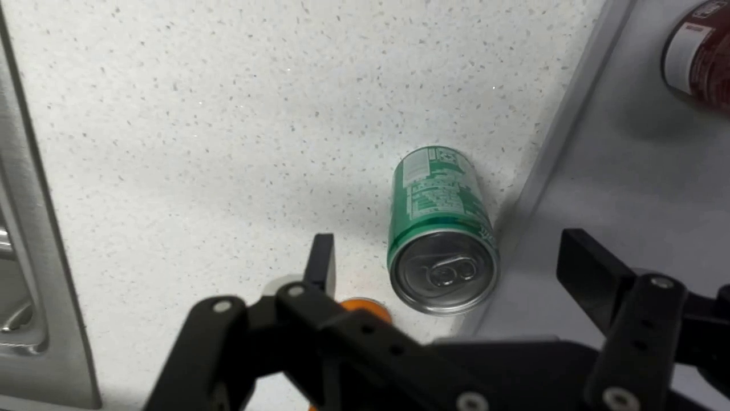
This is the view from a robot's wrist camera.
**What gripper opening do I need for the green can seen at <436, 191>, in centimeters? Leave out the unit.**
5.2

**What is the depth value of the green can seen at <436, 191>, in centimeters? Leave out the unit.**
22.1

